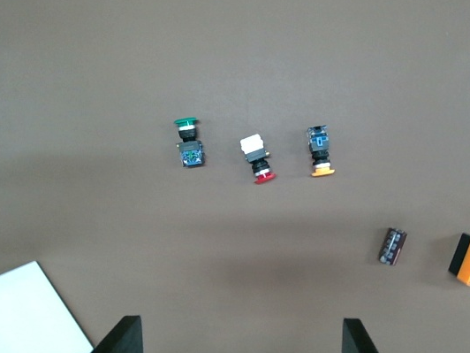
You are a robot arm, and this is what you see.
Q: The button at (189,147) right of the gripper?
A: No
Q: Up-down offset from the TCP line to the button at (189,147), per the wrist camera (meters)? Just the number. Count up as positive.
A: 0.103
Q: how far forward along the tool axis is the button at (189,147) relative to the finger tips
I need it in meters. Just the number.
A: 0.420
